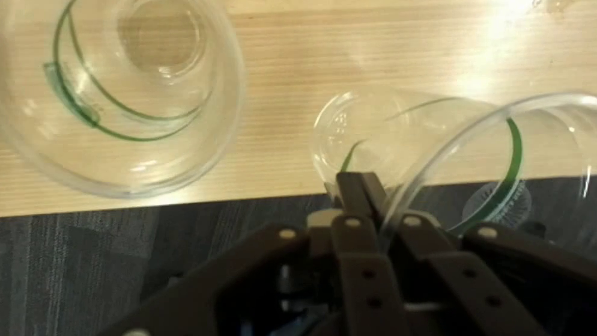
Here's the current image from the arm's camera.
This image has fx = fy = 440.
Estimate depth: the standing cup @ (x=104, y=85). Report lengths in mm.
~283 millimeters
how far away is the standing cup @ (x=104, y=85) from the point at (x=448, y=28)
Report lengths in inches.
~8.8 inches
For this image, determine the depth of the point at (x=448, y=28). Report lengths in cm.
~29.2 centimeters
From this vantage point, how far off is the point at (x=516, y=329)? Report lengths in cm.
~7.8 centimeters
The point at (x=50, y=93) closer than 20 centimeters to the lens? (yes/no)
no
